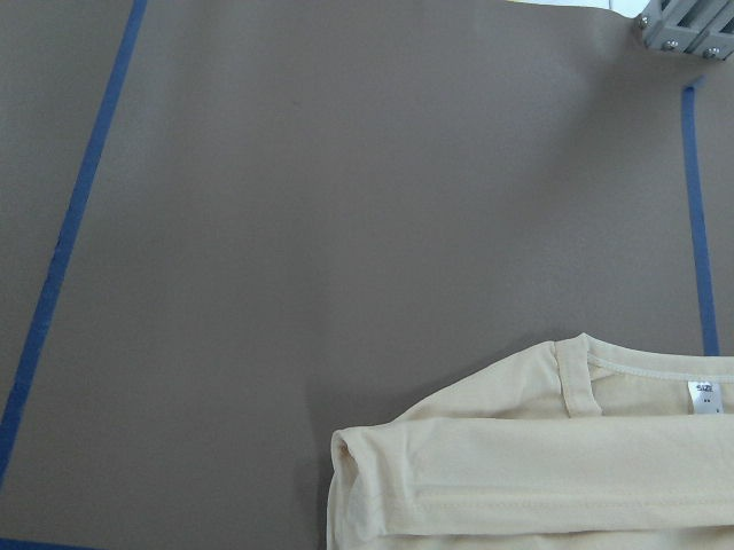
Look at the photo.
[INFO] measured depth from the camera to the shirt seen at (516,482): 29 cm.
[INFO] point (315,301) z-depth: 32 cm.
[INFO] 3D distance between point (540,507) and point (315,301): 17 cm.
